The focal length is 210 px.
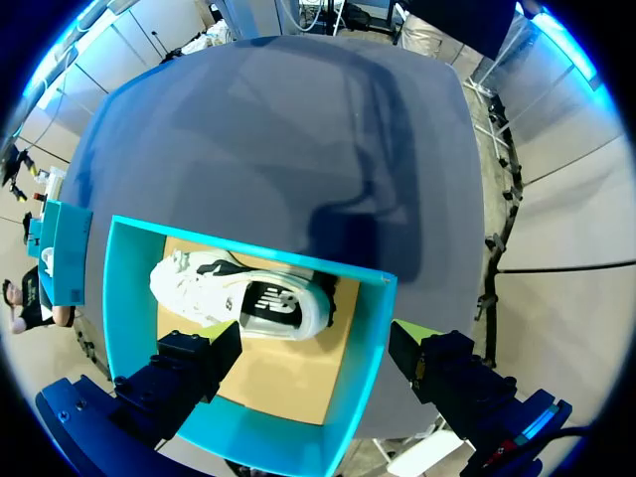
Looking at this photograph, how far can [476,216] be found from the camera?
1.035 ft

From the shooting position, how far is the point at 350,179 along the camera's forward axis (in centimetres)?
33.0

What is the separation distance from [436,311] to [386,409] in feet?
0.67

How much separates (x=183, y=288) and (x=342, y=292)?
223mm

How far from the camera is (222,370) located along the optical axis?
3.18 inches

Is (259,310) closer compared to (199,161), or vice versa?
(259,310)

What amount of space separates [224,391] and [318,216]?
35.9 centimetres

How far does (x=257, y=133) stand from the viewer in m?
0.35

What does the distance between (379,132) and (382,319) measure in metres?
0.33

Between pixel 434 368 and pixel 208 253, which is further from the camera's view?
pixel 208 253

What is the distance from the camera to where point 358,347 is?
0.23 meters

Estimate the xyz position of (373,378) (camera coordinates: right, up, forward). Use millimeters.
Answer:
(53, -125, 161)

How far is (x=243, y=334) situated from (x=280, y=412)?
211 millimetres

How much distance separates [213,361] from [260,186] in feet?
1.00

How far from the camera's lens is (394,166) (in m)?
0.33

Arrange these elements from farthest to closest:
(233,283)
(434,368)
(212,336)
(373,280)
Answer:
(233,283), (373,280), (212,336), (434,368)

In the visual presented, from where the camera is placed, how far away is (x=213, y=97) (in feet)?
1.22

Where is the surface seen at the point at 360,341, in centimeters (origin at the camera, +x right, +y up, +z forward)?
(5.1, -11.4, 22.3)

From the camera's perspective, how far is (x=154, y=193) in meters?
0.35

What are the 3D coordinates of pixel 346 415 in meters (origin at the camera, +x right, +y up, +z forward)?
(0.034, -0.195, 0.177)

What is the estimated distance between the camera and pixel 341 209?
1.066 feet

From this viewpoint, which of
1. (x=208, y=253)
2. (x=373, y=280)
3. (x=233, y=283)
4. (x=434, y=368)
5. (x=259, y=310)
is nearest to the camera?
(x=434, y=368)

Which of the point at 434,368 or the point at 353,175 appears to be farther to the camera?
the point at 353,175
